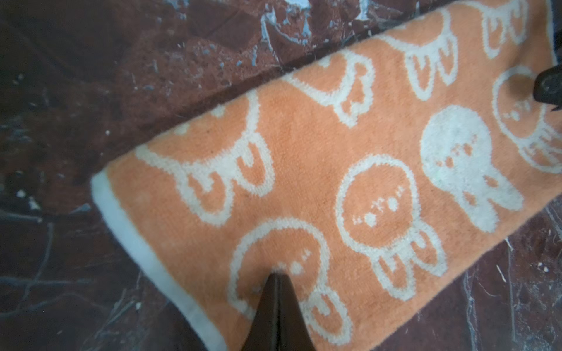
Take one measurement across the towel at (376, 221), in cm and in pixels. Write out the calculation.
True size ≈ 12.7 cm
Edges: (305, 67), (418, 310)
Size in the image = √((418 − 305)² + (310 − 67)²) = 268 px
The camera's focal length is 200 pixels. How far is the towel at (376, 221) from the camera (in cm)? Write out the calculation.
Depth = focal length × true size ÷ size in the image = 200 × 12.7 ÷ 268 = 9.5 cm
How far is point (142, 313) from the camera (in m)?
0.088
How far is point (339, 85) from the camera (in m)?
0.093
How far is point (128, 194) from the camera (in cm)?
7.4
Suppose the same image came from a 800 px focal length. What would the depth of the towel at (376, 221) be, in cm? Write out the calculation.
Depth = focal length × true size ÷ size in the image = 800 × 12.7 ÷ 268 = 37.9 cm
